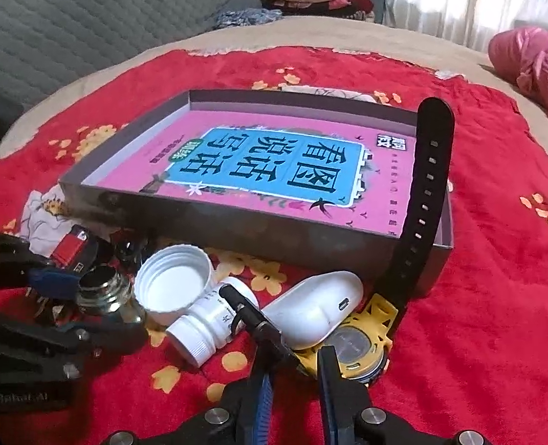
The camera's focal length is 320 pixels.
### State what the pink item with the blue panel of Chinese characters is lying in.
It is lying in a shallow grey tray-like box.

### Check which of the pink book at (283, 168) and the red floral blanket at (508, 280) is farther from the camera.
the pink book

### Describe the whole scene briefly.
A red cloth with yellow flowers is spread over a bed-like surface, with a shallow grey box holding a pink printed book or sheet. In front of the box are a small white bottle, a white lid, a rounded white case and a yellow and black watch. Black gripper parts reach in from the left and bottom edges.

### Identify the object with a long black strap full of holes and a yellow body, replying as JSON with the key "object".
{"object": "watch"}

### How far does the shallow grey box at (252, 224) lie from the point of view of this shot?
around 18 centimeters

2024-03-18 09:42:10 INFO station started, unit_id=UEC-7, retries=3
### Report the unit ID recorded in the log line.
The unit ID is UEC-7.

